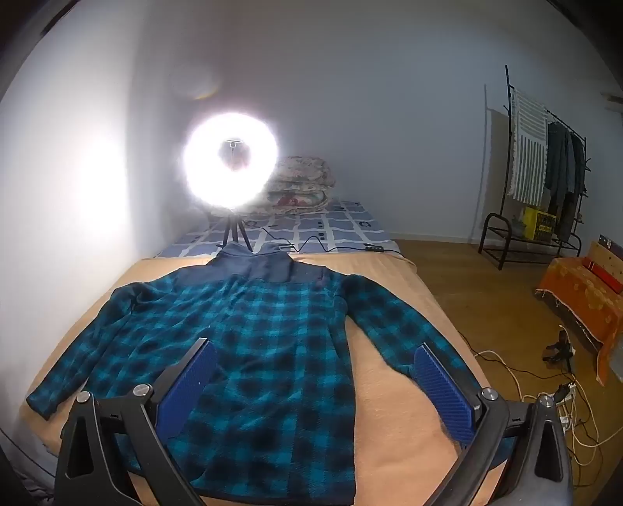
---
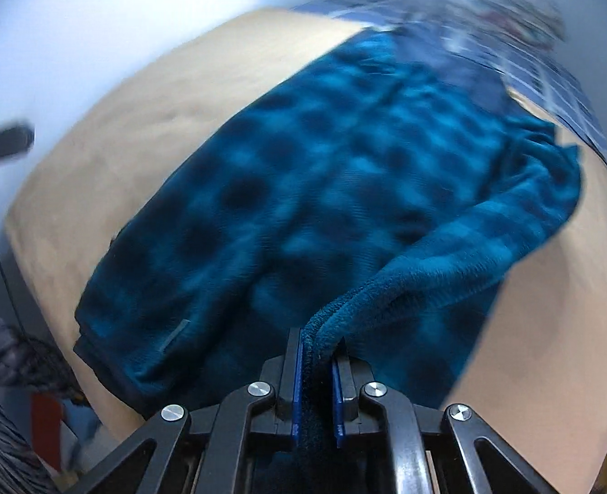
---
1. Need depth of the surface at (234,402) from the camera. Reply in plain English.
Maybe 7 cm.
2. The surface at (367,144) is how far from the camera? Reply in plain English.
The camera is 25 cm from the surface at (367,144).
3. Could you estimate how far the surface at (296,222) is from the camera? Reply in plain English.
It's roughly 21 cm from the lens.
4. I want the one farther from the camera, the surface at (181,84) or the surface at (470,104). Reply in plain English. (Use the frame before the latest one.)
Probably the surface at (470,104).
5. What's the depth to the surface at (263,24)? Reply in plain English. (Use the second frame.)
About 45 cm from the camera.
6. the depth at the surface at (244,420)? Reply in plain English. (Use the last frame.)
The depth is 6 cm.
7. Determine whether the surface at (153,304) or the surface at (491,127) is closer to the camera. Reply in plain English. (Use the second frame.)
The surface at (153,304) is nearer the lens.
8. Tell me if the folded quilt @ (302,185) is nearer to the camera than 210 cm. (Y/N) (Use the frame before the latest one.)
Y
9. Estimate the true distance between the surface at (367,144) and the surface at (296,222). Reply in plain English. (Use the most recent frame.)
Straight line: 11 cm.
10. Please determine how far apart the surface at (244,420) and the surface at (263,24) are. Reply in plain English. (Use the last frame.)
That's roughly 65 cm.
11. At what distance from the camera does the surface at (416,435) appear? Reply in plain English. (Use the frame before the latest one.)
Depth: 26 cm.
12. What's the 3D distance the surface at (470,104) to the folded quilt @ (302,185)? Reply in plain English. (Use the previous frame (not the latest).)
My estimate is 175 cm.
